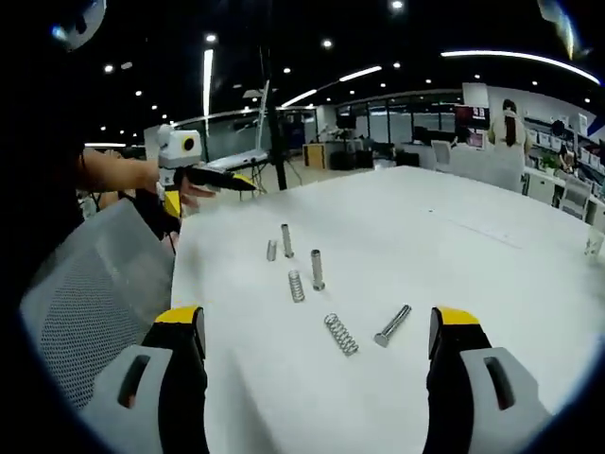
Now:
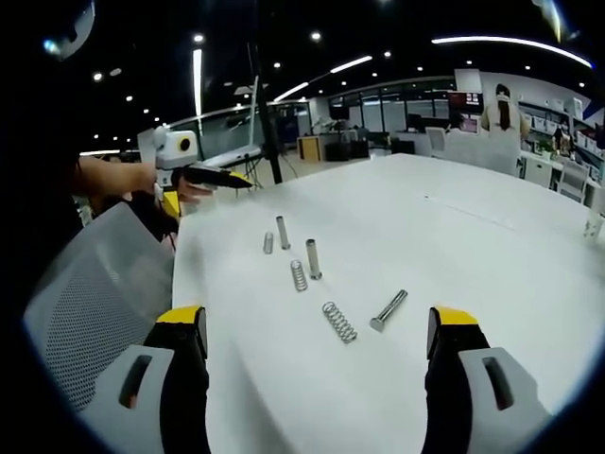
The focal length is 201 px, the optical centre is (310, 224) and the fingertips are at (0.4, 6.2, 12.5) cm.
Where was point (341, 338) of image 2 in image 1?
[343, 350]
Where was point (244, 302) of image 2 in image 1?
[244, 309]
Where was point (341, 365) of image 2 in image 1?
[342, 377]
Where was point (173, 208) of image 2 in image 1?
[174, 208]
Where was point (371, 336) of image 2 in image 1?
[374, 350]
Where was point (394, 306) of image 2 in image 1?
[398, 321]
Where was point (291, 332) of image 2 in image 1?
[291, 343]
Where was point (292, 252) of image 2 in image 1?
[296, 260]
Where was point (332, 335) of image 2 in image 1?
[333, 347]
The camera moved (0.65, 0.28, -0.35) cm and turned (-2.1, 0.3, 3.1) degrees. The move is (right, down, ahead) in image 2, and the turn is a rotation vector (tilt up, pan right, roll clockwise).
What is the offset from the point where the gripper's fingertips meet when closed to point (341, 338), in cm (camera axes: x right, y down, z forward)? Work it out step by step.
In image 1: (343, 350)
Lens distortion: too large to triangulate
Depth ≈ 17.6 cm
Right of the camera ≈ 3.1 cm
Down from the camera ≈ 11.4 cm
From the fingertips = (right, down, depth) − fingertips = (3.1, 11.4, 17.6) − (0.4, 6.2, 12.5) = (2.7, 5.2, 5.1) cm
If I closed now, would that point be between the fingertips? no
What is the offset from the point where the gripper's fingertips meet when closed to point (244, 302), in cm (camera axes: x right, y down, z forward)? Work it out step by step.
In image 1: (244, 309)
Lens distortion: small
Corrected for the turn = (244, 309) rotated by (2.1, -0.3, -3.1) degrees = (248, 304)
Disparity in x = 248 − 244 = 4 px, too small to triangulate
Depth ≈ 23.8 cm
Right of the camera ≈ -8.6 cm
Down from the camera ≈ 10.2 cm
From the fingertips = (right, down, depth) − fingertips = (-8.6, 10.2, 23.8) − (0.4, 6.2, 12.5) = (-9.0, 4.0, 11.3) cm
If I closed now, would that point be between the fingertips? no
